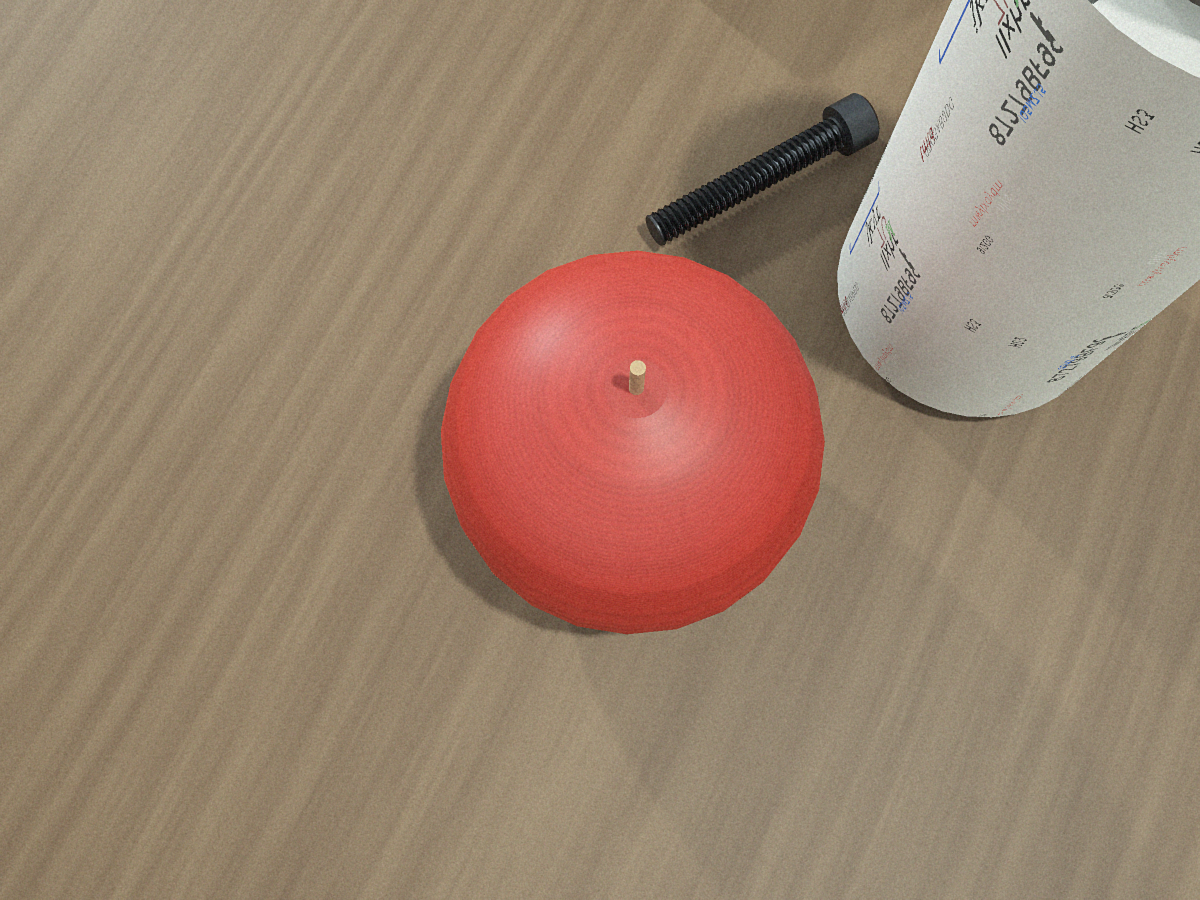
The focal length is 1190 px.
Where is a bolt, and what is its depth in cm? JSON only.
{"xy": [771, 167], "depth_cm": 27.2}
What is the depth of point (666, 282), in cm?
20.9
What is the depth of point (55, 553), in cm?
25.9
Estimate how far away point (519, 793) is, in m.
0.245
